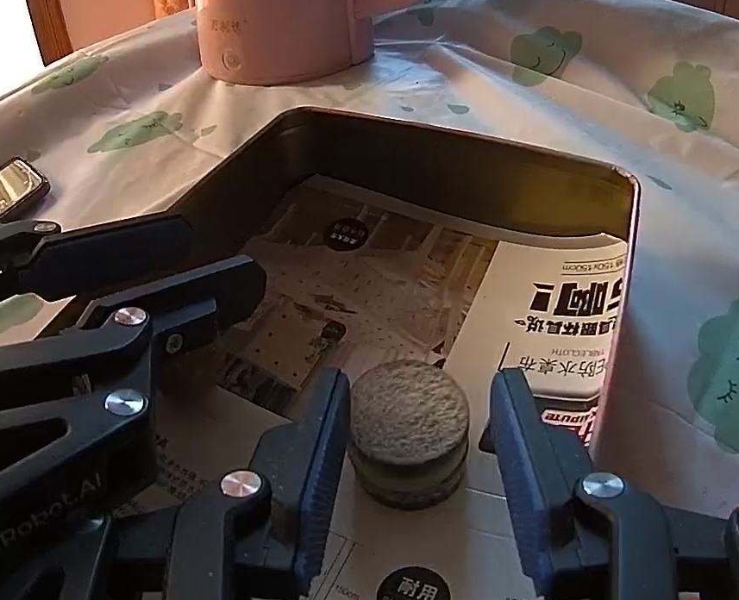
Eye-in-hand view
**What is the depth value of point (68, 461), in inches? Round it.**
about 3 in

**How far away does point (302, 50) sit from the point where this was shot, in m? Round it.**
about 0.33 m

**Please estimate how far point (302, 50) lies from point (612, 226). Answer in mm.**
about 249 mm

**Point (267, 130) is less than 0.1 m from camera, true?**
nope

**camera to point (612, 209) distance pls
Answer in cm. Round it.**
about 18 cm

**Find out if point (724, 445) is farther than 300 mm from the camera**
nope

